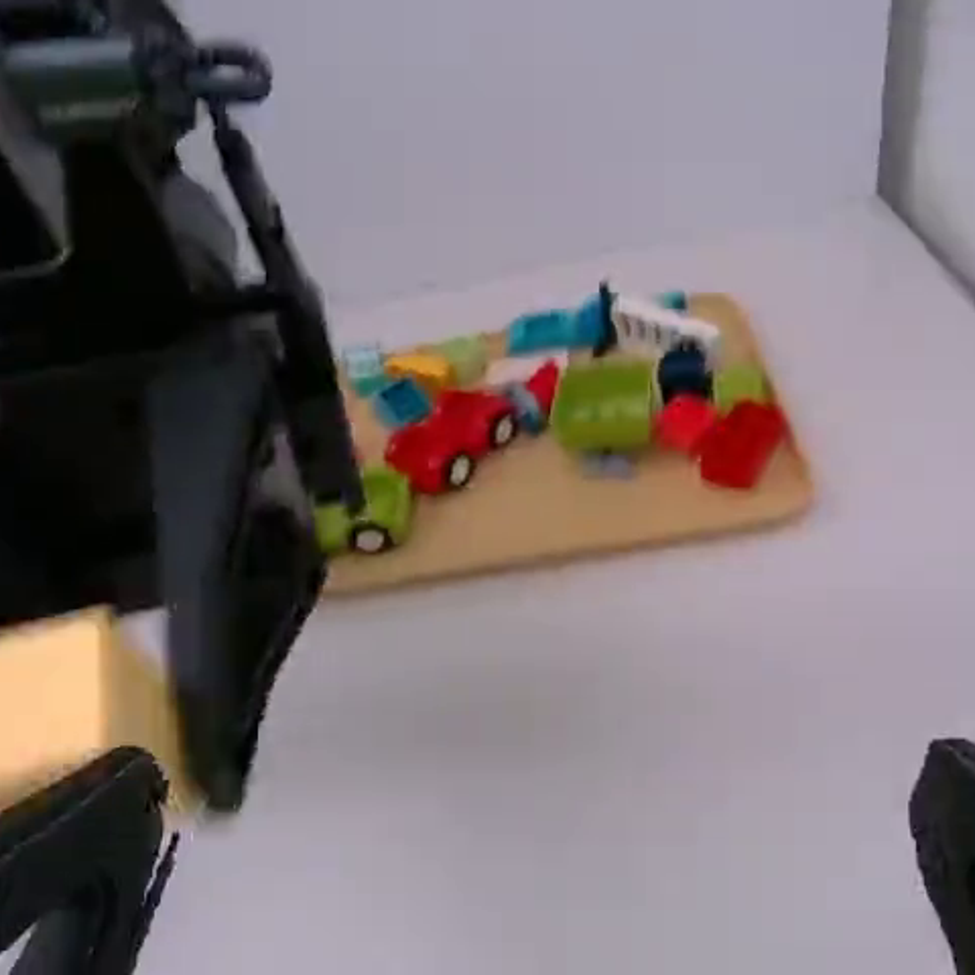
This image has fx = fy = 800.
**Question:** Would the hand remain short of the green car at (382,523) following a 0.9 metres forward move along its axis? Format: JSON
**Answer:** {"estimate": false}

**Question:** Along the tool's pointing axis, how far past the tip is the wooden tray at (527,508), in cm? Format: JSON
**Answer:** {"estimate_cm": 40.2}

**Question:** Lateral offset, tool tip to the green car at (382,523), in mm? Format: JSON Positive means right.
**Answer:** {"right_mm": -100}

